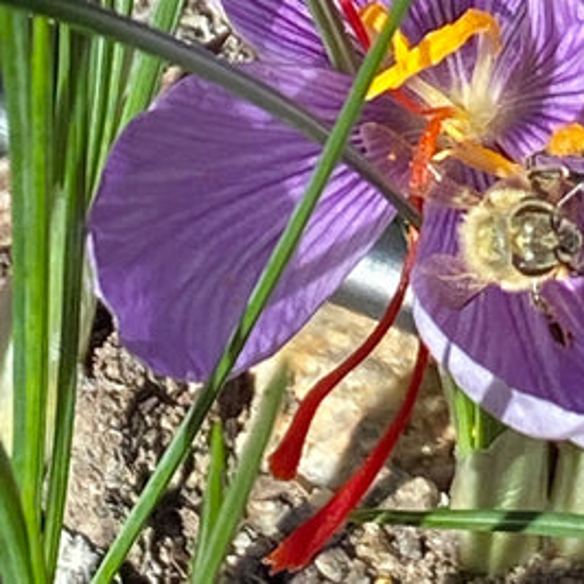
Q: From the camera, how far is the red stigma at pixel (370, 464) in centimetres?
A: 23.5 cm.
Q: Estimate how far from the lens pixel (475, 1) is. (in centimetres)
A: 25.4 cm.
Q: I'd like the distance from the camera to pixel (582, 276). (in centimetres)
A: 23.2 cm.
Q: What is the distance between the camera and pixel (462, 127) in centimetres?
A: 24.3 cm.
